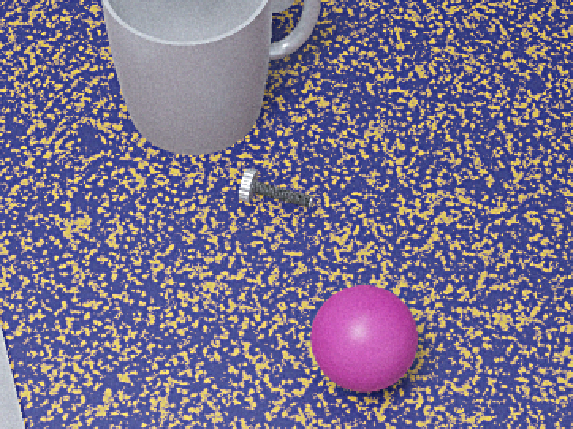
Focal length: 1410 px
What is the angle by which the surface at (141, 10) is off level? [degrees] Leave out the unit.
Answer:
86
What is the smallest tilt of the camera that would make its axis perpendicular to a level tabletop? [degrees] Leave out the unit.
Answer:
34
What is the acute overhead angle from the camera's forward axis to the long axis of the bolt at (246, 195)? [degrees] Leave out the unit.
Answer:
74
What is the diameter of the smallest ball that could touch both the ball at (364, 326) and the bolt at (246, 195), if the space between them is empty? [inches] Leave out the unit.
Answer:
2.9
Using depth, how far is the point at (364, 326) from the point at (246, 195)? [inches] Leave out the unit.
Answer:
5.3
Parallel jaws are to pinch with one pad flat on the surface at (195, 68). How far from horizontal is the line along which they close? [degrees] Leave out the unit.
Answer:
1
